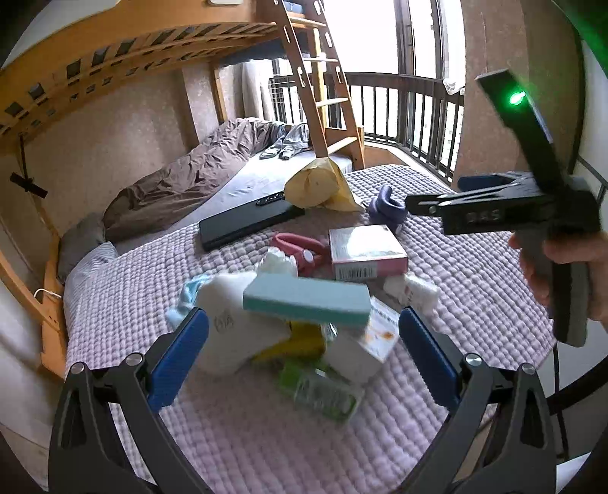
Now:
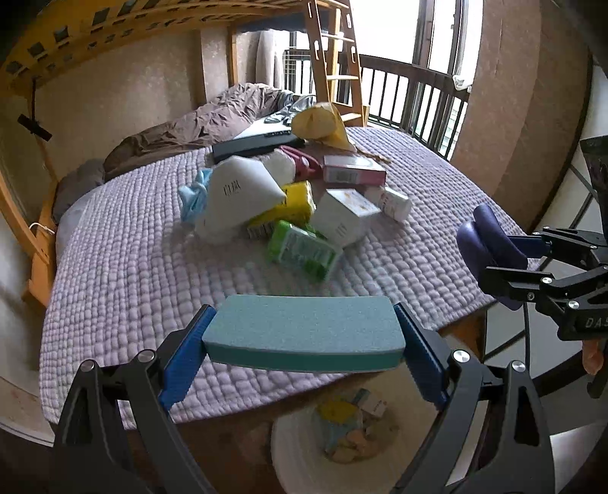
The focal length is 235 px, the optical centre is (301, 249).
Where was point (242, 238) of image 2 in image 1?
[247, 369]
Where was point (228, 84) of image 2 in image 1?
[218, 121]
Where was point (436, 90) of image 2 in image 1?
[428, 98]
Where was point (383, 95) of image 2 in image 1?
[375, 111]
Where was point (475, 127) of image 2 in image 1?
[476, 132]
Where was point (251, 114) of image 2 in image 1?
[245, 151]
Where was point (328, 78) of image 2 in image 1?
[317, 105]
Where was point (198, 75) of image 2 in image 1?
[186, 116]
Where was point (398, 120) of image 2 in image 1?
[394, 134]
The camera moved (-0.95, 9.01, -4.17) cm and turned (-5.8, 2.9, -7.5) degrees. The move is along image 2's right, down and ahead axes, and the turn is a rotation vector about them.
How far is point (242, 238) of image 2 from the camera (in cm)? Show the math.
Same point in image 1: (247, 369)
Lens distortion: too large to triangulate
Depth by eye ≈ 23.6 cm
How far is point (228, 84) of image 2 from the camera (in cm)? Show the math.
Same point in image 1: (218, 121)
Lens distortion: too large to triangulate
Depth by eye ≈ 195.4 cm
